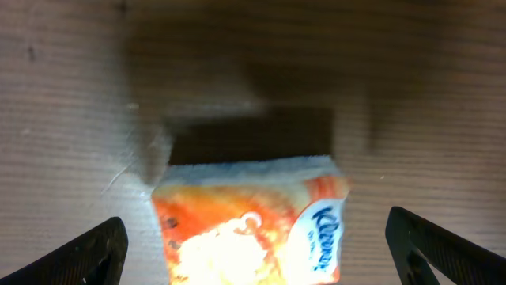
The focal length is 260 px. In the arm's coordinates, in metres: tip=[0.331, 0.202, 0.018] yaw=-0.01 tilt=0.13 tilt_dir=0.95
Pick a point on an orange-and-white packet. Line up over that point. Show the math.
Orange-and-white packet: at (250, 214)
Going straight down, the gripper lands at: (250, 234)
Gap right in the picture ≈ 0.000 m
Gap up in the picture ≈ 0.008 m
Picture right, in the arm's axes = (cos(yaw), sin(yaw)) = (cos(-0.01), sin(-0.01)) = (1.000, -0.010)
Picture up, in the arm's axes = (-sin(yaw), cos(yaw)) = (0.010, 1.000)
Move = gap right × picture right + gap up × picture up = 0.000 × (1.000, -0.010) + 0.008 × (0.010, 1.000) = (0.000, 0.008) m
Goal = tip + move = (0.331, 0.202) + (0.000, 0.008) = (0.331, 0.210) m
Length of the move = √(0.000² + 0.008²) = 0.008 m
Lined up before moving (within 0.02 m)? 0.008 < 0.02, so yes
